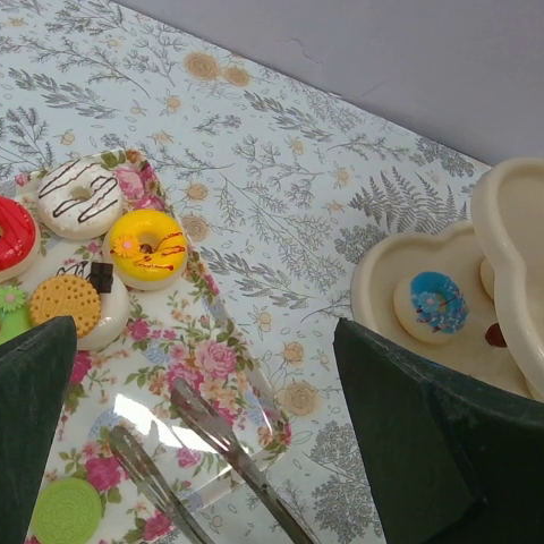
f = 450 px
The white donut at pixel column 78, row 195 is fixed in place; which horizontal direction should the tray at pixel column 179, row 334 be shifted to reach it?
Left.
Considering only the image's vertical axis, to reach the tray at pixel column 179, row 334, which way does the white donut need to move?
Down.
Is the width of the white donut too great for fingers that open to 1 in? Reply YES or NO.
YES.
